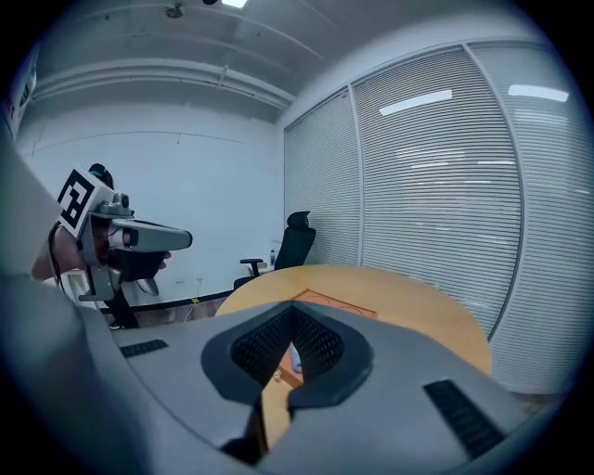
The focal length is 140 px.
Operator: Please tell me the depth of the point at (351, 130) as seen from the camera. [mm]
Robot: 1015
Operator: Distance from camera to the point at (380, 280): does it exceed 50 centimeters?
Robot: yes
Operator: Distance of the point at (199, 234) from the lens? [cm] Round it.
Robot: 151
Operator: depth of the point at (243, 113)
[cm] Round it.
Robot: 162
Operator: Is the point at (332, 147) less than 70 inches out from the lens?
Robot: yes
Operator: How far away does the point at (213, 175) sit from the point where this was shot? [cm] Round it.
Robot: 153
